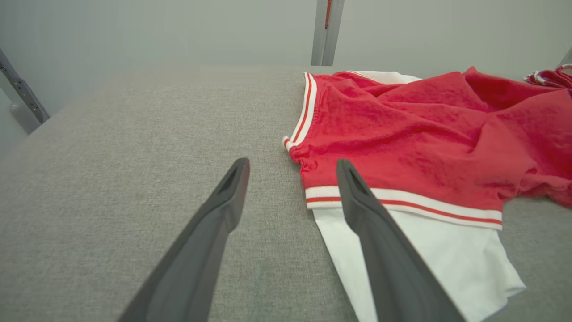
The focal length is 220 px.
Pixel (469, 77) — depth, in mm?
From the viewpoint of this photo, pixel (469, 77) is 315 mm away.

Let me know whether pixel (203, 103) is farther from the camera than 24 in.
no

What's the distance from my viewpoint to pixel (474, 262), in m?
In this image, the depth of pixel (474, 262) is roughly 0.156 m.

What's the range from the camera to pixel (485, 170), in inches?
The z-distance from the camera to pixel (485, 170) is 7.1 in.

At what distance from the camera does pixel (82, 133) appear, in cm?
From where the picture was taken, pixel (82, 133) is about 25.2 cm away.

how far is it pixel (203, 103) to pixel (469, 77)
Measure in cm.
The distance separating pixel (203, 103) and pixel (469, 77) is roughly 38.6 cm.

